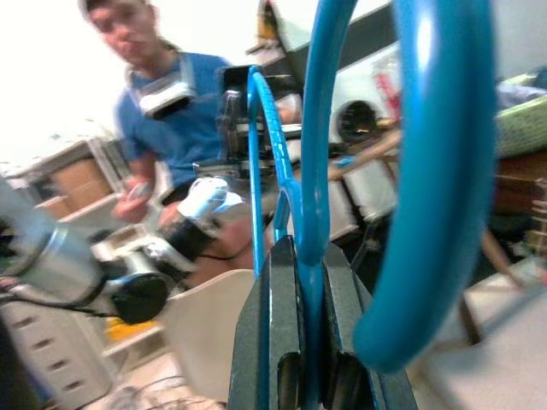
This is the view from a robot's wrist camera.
Would you say the spot at pixel (4,241) sits under 20 inches away from the camera? (yes/no) yes
Please estimate how far the spot at pixel (189,243) lies from the spot at pixel (320,225). I need it in inches. approx. 13.1 inches
Is the distance from the camera to the spot at pixel (285,293) greater than the distance to the spot at pixel (176,163)? (yes/no) no
